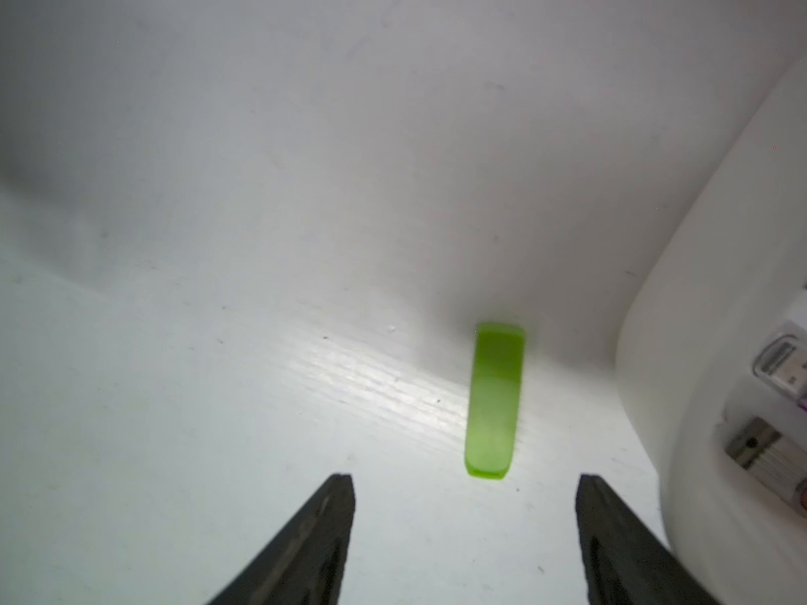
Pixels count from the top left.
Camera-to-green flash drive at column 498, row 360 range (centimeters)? roughly 12.2 centimeters
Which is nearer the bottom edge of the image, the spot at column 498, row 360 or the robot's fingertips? the robot's fingertips
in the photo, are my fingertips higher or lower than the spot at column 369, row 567 higher
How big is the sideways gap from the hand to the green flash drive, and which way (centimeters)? right 1.5 centimeters
